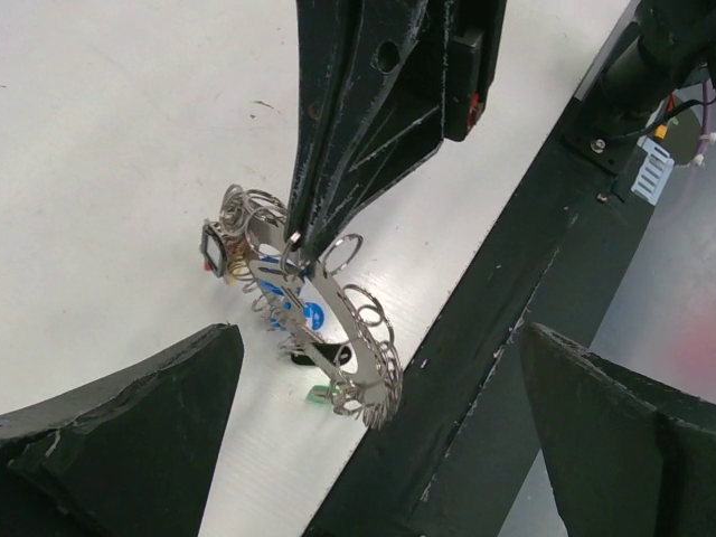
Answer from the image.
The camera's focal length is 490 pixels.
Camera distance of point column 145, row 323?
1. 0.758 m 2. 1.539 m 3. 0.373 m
3
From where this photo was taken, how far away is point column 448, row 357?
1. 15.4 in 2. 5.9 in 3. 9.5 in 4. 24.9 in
1
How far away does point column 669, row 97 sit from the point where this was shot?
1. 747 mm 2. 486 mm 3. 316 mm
2
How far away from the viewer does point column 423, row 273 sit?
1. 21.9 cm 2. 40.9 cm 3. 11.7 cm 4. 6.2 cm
2
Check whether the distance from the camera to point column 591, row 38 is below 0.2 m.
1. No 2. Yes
1
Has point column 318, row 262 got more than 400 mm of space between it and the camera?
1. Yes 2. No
2
